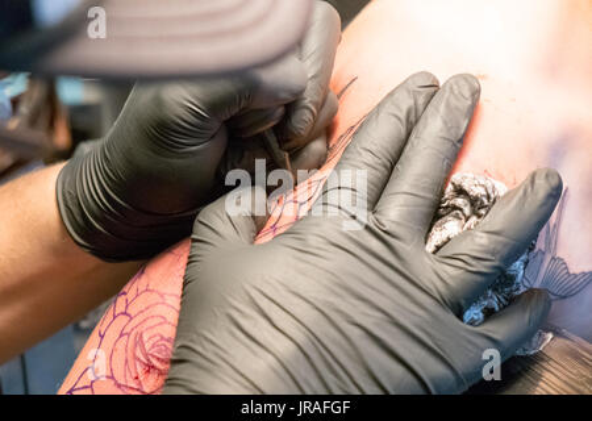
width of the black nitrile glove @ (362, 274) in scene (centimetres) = 9.8
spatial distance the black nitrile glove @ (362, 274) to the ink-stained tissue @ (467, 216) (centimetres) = 5.8
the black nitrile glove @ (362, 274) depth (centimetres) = 32.3
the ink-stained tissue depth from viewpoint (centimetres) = 34.0
